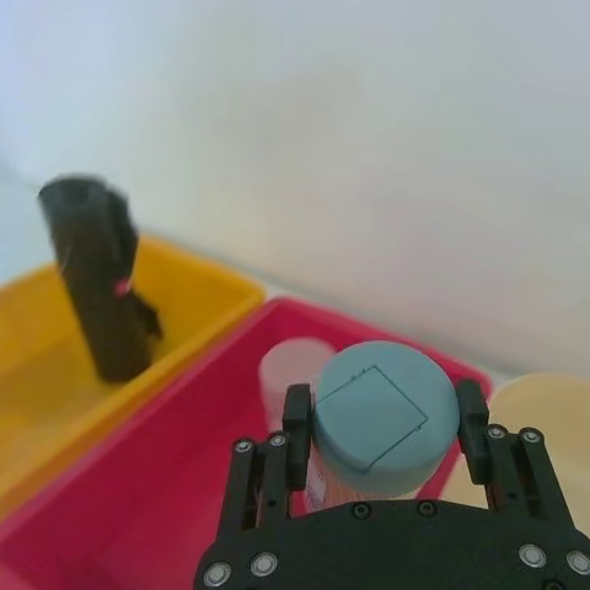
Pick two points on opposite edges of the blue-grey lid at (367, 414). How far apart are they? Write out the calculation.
Actual span ≈ 4.7 cm
Edges: (314, 405), (457, 431)
Apparent span = √((457 - 314)² + (431 - 405)²) = 145 px
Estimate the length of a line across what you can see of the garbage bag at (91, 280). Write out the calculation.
Actual span ≈ 4.6 cm
Edges: (65, 288), (132, 268)
Apparent span = √((132 - 65)² + (288 - 268)²) = 70 px
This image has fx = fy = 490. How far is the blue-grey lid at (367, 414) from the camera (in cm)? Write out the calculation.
Distance from the camera = focal length · actual span / apparent span = 490 · 4.7 / 145 = 15.9 cm
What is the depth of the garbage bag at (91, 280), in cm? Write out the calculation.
Distance from the camera = focal length · actual span / apparent span = 490 · 4.6 / 70 = 32.2 cm
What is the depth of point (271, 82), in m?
0.403
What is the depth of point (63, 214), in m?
0.299
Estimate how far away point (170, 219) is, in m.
0.554
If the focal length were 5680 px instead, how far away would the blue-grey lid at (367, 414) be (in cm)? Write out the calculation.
Distance from the camera = focal length · actual span / apparent span = 5680 · 4.7 / 145 = 184.1 cm
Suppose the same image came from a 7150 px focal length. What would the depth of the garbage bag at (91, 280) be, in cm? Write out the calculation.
Distance from the camera = focal length · actual span / apparent span = 7150 · 4.6 / 70 = 469.9 cm
